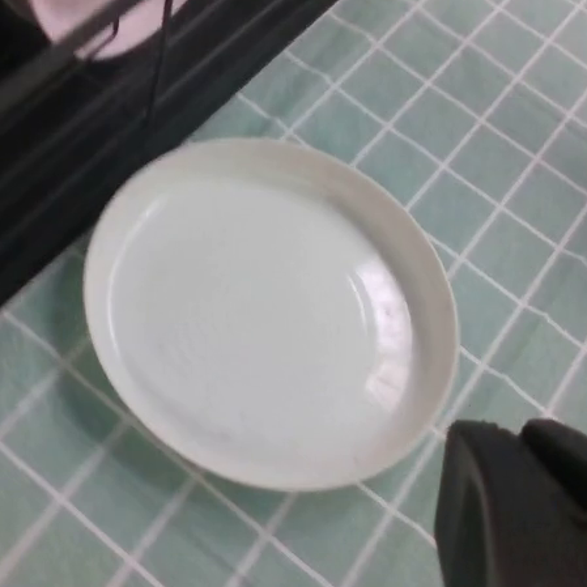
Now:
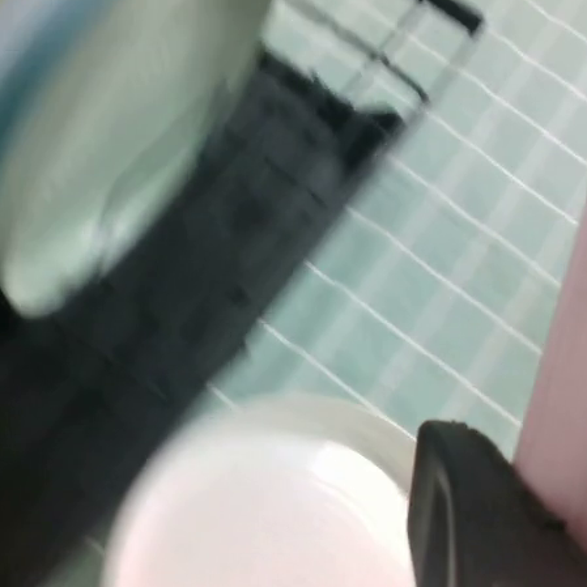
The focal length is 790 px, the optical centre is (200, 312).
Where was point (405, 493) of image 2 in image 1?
[360, 226]
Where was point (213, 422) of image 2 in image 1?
[181, 148]
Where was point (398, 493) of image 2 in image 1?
[353, 225]
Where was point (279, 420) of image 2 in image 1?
[244, 158]
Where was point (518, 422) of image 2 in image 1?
[479, 184]
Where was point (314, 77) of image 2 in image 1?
out of view
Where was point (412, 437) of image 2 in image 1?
[373, 189]
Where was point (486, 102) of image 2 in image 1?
out of view
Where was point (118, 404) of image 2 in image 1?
[98, 129]
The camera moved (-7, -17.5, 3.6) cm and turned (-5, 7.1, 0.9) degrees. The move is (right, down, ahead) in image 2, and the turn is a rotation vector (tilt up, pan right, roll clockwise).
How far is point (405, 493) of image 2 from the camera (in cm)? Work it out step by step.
In image 1: (360, 226)
Lens distortion: small
Corrected for the turn = (360, 226) rotated by (5, -7.1, -0.9) degrees = (260, 156)
Parallax in y = 156 - 493 = -337 px
Pixels from centre = 156 - 312 = -156 px
Depth = (focal length · move down - pixels from centre · move ahead) / parallax = (790 · (-17.5) - (-156) · 3.6) / (-337) = (-13825 - (-561.6)) / (-337) = -13263.4 / (-337) = 39.4 cm
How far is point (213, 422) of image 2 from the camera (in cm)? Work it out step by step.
In image 1: (181, 148)
Lens distortion: small
Corrected for the turn = (181, 148) rotated by (5, -7.1, -0.9) degrees = (77, 73)
Parallax in y = 73 - 422 = -349 px
Pixels from centre = 73 - 312 = -239 px
Depth = (focal length · move down - pixels from centre · move ahead) / parallax = (790 · (-17.5) - (-239) · 3.6) / (-349) = (-13825 - (-860.4)) / (-349) = -12964.6 / (-349) = 37.1 cm
